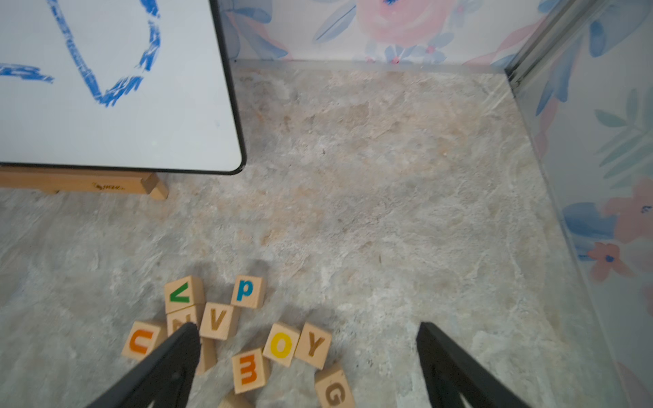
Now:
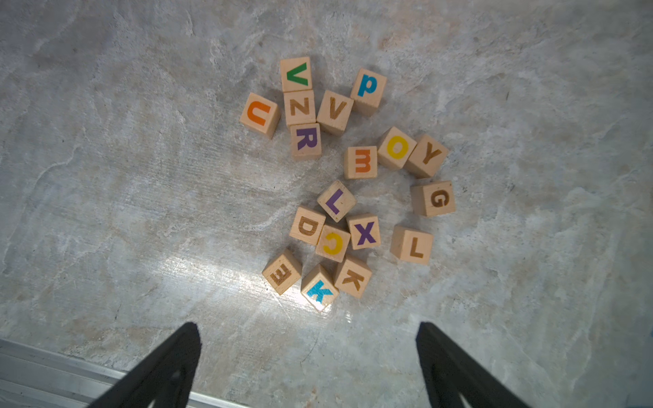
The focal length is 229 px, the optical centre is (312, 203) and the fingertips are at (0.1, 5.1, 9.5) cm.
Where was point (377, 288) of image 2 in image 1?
out of view
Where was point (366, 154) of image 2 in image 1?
[251, 361]
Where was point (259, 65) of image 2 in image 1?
[156, 282]
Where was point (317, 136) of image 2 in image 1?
[201, 351]
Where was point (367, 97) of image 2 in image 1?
[245, 300]
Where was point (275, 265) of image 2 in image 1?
out of view
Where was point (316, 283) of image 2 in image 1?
out of view
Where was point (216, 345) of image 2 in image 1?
out of view
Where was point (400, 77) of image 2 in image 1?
[284, 264]
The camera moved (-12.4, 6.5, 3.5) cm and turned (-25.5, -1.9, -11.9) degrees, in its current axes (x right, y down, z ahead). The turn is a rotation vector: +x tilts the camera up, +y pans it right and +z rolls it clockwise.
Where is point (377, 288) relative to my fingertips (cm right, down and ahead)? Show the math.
Match in image 1: out of view, so can't triangulate
Depth by eye ≈ 26.6 cm
Right of the camera ≈ 7.5 cm
Down from the camera ≈ 9.1 cm
From the fingertips = (right, down, depth) - fingertips = (7.5, 9.1, 26.6) - (0.1, 5.1, 9.5) = (7.4, 4.0, 17.1) cm
Between the fingers? no
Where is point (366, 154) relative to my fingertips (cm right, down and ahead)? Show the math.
Match in image 1: (251, 361)
Lens distortion: small
Without the rotation = (251, 361) rotated by (25.5, 1.9, 11.9) degrees = (251, 228)
Shift in x = 251 - 366 = -115 px
Pixels from centre = 251 - 312 = -61 px
Depth = (focal length · move right - pixels from centre · move ahead) / shift = (229 · (-12.4) - (-61) · 3.5) / (-115) = (-2839.6 - (-213.5)) / (-115) = -2626.1 / (-115) = 22.8 cm
Right of the camera ≈ 5.4 cm
Down from the camera ≈ -4.6 cm
From the fingertips = (right, down, depth) - fingertips = (5.4, -4.6, 22.8) - (0.1, 5.1, 9.5) = (5.3, -9.7, 13.3) cm
Between the fingers? no
